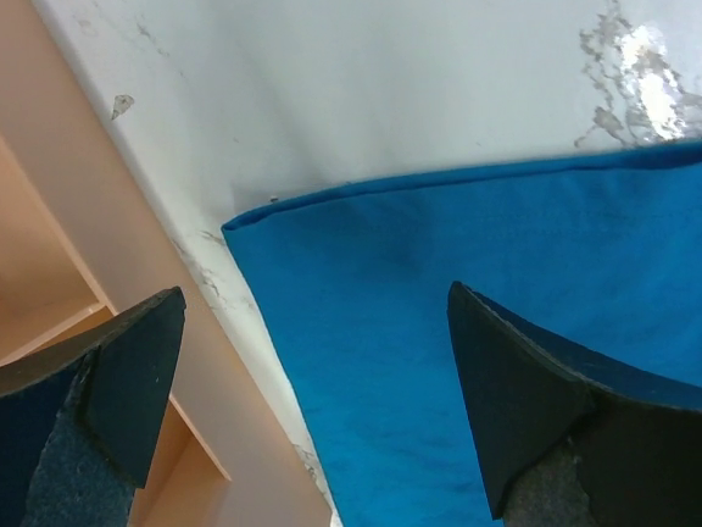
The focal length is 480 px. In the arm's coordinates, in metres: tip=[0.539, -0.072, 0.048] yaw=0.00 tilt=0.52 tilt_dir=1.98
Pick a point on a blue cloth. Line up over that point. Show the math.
Blue cloth: at (584, 245)
Where the gripper would land: (329, 261)
Gap right in the image ≈ 0.083 m
Gap up in the image ≈ 0.012 m
Image right, in the arm's axes = (cos(yaw), sin(yaw)) = (cos(0.00), sin(0.00)) = (1.000, 0.000)
Image up, in the arm's axes = (-sin(yaw), cos(yaw)) = (0.000, 1.000)
Move = gap right * image right + gap up * image up = 0.083 * (1.000, 0.000) + 0.012 * (0.000, 1.000) = (0.083, 0.012) m
Goal = tip + move = (0.539, -0.072) + (0.083, 0.012) = (0.622, -0.060) m
Length of the move = sqrt(0.083^2 + 0.012^2) = 0.084 m
Lined up to begin with (within 0.02 m)? 0.084 >= 0.02, so no
